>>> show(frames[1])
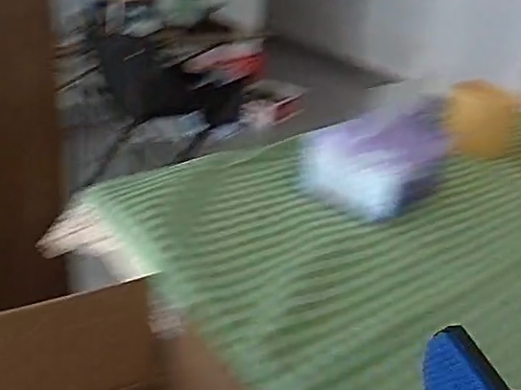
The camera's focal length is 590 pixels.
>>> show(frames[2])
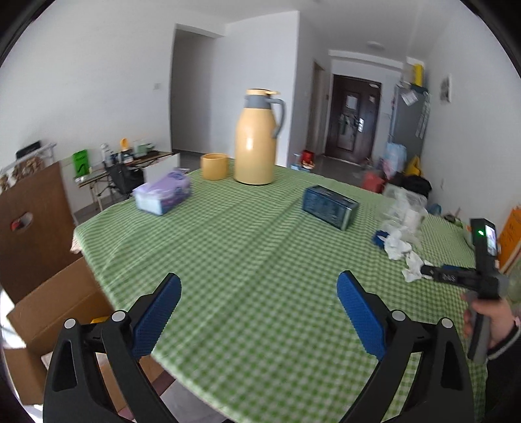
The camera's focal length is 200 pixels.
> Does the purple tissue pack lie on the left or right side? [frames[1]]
right
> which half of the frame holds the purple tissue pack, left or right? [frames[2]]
left
